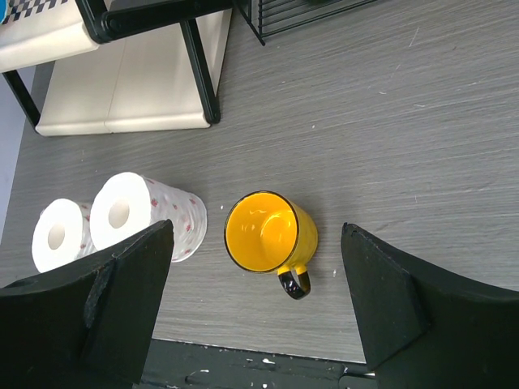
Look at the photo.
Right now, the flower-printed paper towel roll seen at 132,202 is 28.0 cm from the gripper tips.
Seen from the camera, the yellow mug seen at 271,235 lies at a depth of 40.9 cm.
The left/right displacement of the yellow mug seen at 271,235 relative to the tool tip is 1.6 cm to the right.
